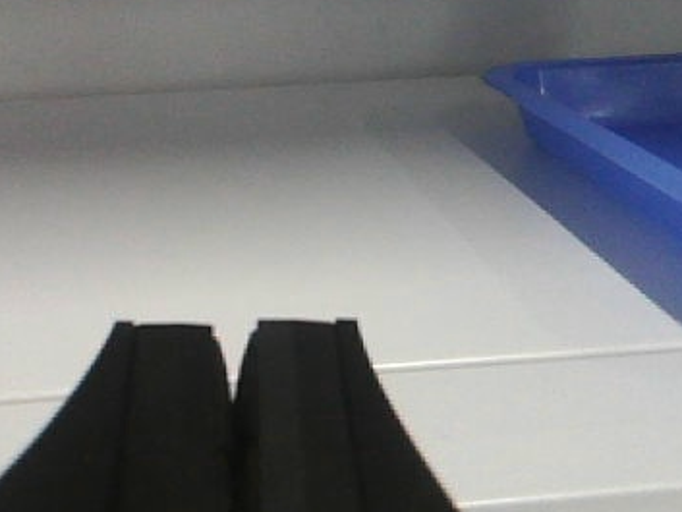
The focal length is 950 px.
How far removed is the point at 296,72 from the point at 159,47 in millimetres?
87

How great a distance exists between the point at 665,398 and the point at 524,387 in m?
0.032

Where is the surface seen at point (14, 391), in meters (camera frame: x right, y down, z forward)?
(-0.083, 0.034, 0.241)

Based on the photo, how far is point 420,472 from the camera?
9.3 centimetres

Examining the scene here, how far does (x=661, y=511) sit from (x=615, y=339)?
70 millimetres

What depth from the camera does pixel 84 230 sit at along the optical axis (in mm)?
349

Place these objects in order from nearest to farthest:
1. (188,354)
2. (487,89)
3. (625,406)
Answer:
(188,354) → (625,406) → (487,89)

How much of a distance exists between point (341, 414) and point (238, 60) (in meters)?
0.498

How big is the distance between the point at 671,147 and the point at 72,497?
395 millimetres

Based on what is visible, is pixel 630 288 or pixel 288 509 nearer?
pixel 288 509

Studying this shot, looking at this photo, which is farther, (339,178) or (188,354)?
(339,178)

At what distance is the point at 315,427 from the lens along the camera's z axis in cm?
9.6

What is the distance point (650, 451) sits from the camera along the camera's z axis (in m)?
0.226

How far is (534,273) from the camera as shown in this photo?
1.033 feet

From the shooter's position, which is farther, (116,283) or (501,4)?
(501,4)

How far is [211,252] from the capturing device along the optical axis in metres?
0.329

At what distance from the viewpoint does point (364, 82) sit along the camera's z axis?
579 mm

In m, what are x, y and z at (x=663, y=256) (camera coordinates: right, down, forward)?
(0.104, -0.001, 0.328)

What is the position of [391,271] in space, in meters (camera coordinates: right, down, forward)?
(0.016, 0.005, 0.316)

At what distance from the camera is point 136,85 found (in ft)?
1.854

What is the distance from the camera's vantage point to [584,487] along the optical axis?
0.213 metres

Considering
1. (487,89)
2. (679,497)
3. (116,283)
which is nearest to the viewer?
(679,497)

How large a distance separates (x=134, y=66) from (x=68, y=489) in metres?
0.508
